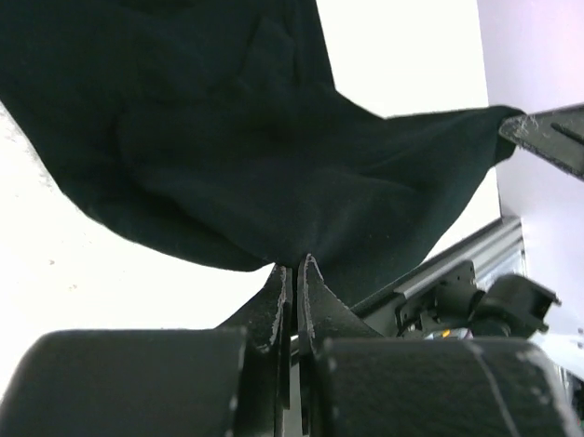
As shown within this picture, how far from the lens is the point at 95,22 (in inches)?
11.23

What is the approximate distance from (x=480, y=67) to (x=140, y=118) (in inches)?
23.25

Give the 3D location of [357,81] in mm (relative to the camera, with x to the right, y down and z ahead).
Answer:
(82, -173, 456)

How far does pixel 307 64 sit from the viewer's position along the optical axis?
40.4 cm

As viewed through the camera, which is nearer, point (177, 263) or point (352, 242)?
point (352, 242)

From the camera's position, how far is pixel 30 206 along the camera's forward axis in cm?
27.0

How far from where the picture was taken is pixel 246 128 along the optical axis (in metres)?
0.348

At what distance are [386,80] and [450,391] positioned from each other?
0.512 meters

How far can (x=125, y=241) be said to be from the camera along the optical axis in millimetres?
308

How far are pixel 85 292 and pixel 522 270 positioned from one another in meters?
0.781

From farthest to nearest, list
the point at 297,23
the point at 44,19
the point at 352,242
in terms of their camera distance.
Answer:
the point at 297,23
the point at 44,19
the point at 352,242

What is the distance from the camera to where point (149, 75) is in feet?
1.009

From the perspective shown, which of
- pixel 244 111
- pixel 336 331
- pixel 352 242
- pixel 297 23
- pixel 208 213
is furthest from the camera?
pixel 297 23

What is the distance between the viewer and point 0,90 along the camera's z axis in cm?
25.7

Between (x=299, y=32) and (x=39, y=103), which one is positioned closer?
(x=39, y=103)

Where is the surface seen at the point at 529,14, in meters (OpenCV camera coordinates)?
(0.408, -0.351, 0.611)

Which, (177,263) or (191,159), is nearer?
(191,159)

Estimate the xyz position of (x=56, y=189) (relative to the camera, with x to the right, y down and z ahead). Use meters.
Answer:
(-0.180, -0.022, 0.279)

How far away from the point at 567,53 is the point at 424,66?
268mm

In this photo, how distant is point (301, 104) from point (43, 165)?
240mm

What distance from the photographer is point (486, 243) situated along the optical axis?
65.1cm

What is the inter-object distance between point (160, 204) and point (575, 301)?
0.793 metres

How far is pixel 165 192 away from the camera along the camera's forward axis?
0.269 m
